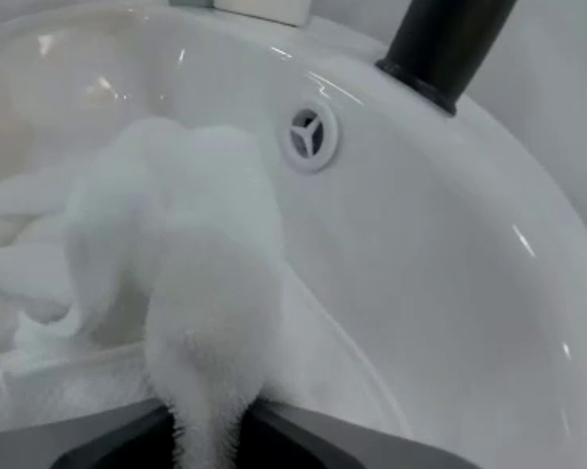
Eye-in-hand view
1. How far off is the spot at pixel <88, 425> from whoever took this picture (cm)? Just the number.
4.3
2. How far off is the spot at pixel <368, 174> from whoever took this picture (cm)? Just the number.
9.2
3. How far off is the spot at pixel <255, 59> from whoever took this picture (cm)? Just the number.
11.2
